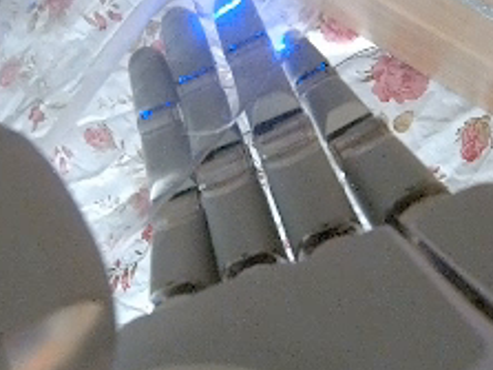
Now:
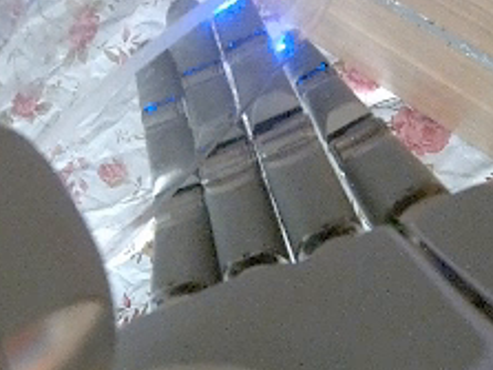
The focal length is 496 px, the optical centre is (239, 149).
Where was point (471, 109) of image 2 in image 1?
[449, 51]
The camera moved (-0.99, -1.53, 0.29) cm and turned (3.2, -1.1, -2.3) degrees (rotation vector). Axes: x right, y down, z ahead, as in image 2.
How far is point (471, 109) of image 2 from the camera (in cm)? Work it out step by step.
Same point in image 1: (449, 51)
Lens distortion: small, but non-square pixels can throw off triangulation
Depth by eye ≈ 39.6 cm
